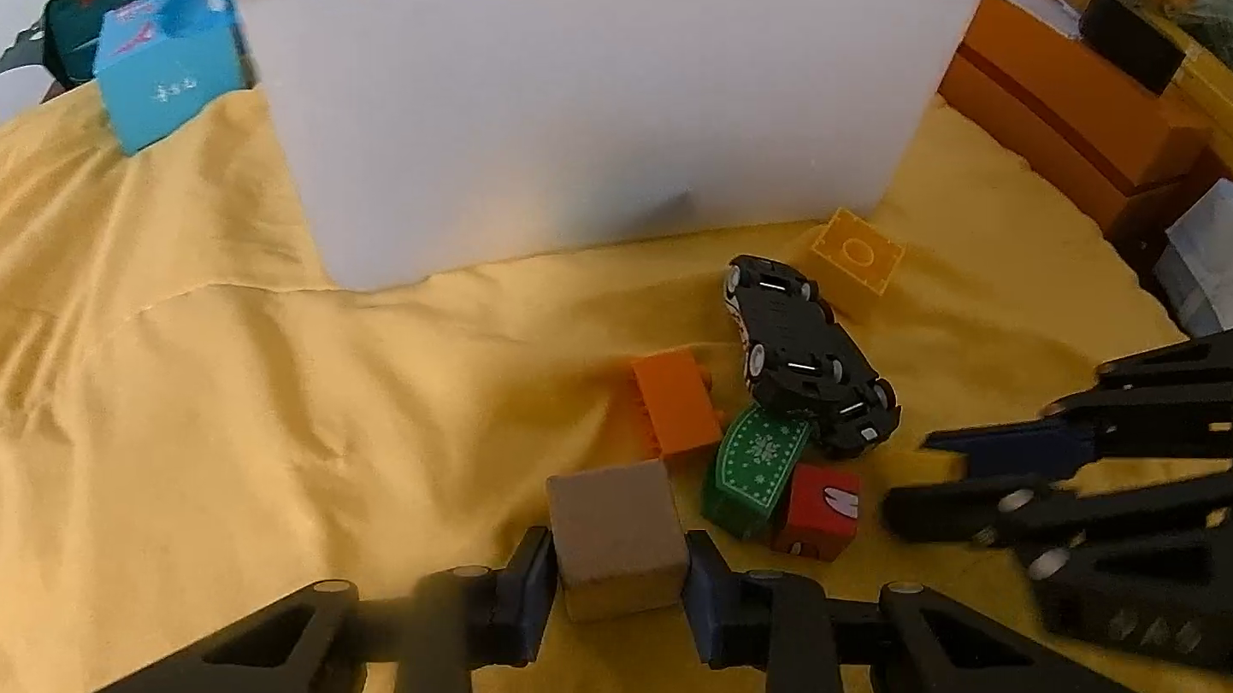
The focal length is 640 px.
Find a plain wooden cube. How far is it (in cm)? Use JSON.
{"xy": [615, 520], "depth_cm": 13.7}
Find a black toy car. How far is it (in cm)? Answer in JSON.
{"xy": [805, 370], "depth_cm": 17.2}
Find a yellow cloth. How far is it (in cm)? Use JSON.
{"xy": [178, 432], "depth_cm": 16.3}
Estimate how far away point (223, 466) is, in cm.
15.9
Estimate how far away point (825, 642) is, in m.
0.08
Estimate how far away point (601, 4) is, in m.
0.14
